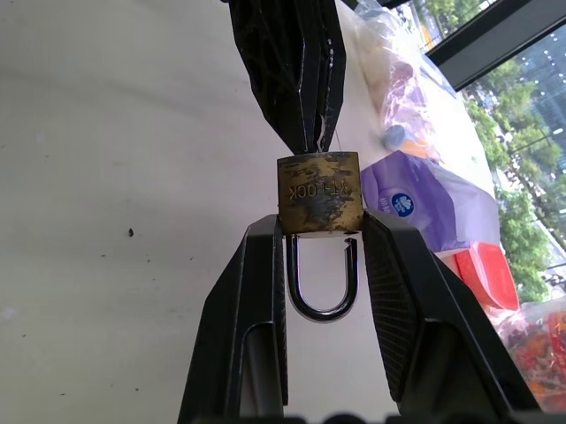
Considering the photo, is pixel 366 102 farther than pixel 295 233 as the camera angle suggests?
Yes

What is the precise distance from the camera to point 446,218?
0.310m

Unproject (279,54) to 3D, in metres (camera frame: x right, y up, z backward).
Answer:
(0.000, 0.046, -0.102)

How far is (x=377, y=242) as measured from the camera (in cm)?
8.5

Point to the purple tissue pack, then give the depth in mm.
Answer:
(431, 209), 314 mm

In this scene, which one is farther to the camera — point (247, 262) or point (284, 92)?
point (284, 92)

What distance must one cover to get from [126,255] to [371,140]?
1.100 feet

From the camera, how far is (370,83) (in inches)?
19.04

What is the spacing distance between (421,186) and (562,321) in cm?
19.4

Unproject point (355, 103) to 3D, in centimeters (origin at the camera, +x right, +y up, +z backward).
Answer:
(10.1, 14.0, -45.2)

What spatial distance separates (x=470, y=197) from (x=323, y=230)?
28.0cm

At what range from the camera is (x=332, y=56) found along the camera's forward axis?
10.6 centimetres

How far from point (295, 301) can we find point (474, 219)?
291 mm

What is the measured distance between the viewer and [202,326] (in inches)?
2.47

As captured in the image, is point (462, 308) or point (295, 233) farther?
point (295, 233)

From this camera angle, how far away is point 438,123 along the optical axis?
1.545 ft

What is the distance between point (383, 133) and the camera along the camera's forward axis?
45.0 cm

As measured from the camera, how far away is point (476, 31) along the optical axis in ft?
2.796

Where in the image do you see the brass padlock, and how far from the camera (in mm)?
[318,206], 97 mm
